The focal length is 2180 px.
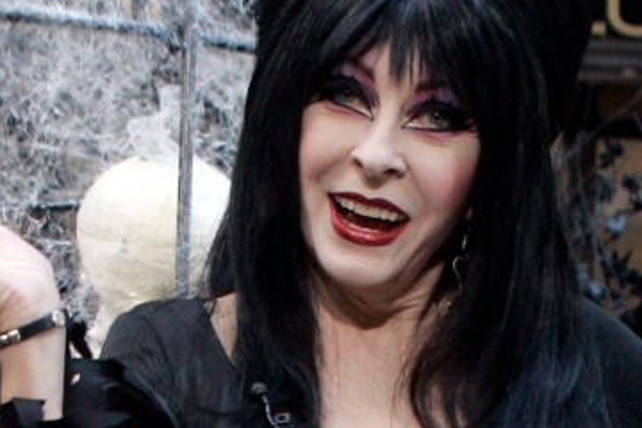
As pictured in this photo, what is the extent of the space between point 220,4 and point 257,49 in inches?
47.0

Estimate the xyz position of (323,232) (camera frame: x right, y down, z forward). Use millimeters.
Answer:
(3, 18, 2037)

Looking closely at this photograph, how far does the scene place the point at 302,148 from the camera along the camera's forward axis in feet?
6.68

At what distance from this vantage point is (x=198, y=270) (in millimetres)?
3008

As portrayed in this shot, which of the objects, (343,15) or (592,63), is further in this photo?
(592,63)

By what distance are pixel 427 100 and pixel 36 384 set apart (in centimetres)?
51

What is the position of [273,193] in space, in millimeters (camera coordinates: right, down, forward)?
(-44, -19, 2056)

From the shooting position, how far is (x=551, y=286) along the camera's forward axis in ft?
7.08

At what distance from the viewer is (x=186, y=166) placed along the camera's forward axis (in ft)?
9.76

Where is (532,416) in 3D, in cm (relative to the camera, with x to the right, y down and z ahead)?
(21, 20, 212)

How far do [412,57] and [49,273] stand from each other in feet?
1.44

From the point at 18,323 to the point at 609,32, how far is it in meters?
7.11

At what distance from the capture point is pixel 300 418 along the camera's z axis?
2.03 metres

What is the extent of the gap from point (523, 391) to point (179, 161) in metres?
1.04

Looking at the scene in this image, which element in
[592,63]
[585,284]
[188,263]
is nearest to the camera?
[188,263]

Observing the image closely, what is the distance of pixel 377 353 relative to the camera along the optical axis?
2.14 m

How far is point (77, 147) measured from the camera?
3148 millimetres

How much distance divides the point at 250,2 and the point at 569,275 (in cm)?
125

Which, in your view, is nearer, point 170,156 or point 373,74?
point 373,74

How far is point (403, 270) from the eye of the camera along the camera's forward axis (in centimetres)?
208

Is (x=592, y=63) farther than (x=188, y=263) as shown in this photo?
Yes

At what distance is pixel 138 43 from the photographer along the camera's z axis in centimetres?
317

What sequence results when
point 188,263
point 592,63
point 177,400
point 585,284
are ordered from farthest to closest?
point 592,63, point 585,284, point 188,263, point 177,400
